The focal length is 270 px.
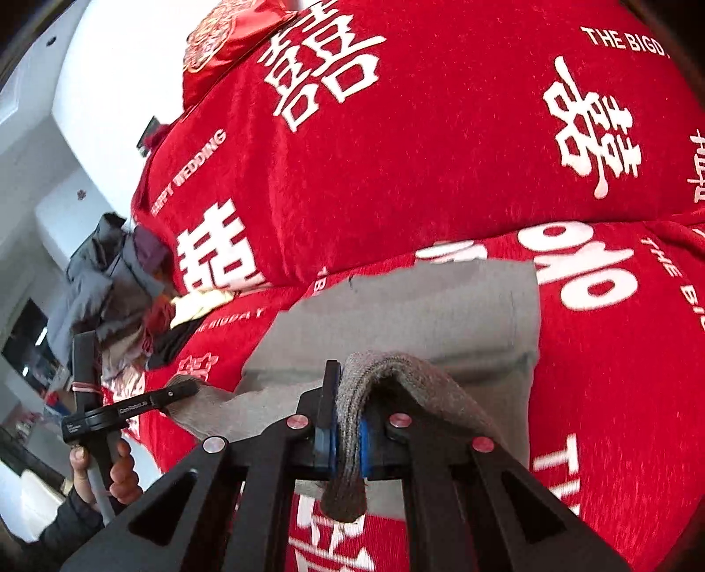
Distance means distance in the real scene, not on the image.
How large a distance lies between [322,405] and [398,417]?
2.6 cm

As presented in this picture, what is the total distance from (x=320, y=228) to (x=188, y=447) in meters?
0.490

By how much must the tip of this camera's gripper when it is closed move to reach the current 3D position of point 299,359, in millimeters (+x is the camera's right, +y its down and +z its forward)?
(-68, 48, 255)

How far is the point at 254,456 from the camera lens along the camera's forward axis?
0.205 feet

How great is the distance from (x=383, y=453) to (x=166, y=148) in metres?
0.889

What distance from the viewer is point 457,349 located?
9.84 inches

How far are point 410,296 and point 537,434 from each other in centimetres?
25.2

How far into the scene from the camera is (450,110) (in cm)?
28.7

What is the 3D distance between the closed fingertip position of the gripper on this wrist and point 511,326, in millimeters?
199

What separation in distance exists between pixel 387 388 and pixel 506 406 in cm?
16.2

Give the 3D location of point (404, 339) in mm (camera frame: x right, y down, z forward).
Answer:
(69, 46, 311)

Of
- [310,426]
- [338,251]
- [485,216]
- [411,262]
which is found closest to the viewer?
[310,426]

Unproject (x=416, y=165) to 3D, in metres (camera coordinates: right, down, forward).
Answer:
(0.103, -0.198, 0.352)

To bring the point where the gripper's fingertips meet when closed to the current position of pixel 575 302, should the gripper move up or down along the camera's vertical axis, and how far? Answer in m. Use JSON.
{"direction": "up", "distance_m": 0.035}

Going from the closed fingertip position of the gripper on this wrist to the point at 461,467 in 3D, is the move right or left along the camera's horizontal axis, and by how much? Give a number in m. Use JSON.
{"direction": "right", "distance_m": 0.030}

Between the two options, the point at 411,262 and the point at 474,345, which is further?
the point at 411,262

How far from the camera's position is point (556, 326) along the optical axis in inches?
8.73

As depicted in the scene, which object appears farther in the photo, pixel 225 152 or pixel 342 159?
pixel 225 152

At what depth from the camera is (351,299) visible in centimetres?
44.3

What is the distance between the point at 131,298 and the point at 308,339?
70.2 centimetres

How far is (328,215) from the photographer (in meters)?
0.464

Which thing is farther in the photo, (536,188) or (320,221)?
(320,221)

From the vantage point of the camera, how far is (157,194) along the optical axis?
0.667 m

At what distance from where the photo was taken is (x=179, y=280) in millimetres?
808

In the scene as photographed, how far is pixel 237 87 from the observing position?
41.7cm

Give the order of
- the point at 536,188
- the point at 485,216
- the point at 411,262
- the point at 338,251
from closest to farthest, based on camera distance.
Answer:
the point at 536,188
the point at 485,216
the point at 411,262
the point at 338,251

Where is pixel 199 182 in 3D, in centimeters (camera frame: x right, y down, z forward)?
(-38.5, -31.2, 59.3)
